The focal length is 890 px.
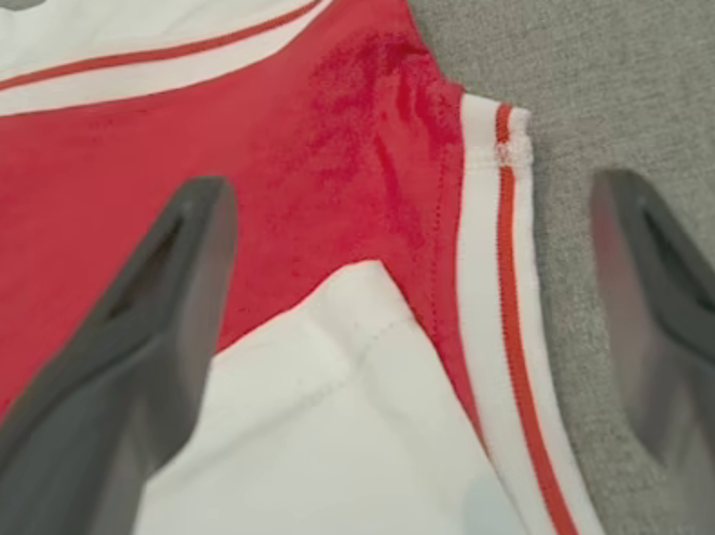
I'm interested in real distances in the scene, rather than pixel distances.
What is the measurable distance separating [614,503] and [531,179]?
6.9 cm

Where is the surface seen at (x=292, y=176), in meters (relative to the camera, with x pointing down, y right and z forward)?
(-0.022, -0.016, 0.217)

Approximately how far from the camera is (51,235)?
0.24 meters

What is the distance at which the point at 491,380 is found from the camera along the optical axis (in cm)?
17.8

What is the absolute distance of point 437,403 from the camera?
0.590 feet

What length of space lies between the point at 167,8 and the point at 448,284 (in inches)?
5.64

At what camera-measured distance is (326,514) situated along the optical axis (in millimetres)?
179

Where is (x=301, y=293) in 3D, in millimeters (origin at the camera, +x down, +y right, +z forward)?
(6, -12, 203)

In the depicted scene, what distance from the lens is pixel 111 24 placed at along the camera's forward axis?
27.8 centimetres

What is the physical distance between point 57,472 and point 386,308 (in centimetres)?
12.2

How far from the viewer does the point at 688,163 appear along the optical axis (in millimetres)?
186

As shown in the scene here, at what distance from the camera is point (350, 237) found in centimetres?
20.5

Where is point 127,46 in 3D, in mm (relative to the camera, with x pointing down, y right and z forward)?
(-68, -71, 268)

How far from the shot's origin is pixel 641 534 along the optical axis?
15.9 cm

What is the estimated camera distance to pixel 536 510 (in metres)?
0.17

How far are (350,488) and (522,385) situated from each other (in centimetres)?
3.8

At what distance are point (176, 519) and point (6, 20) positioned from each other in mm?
197

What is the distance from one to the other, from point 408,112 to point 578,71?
0.139ft
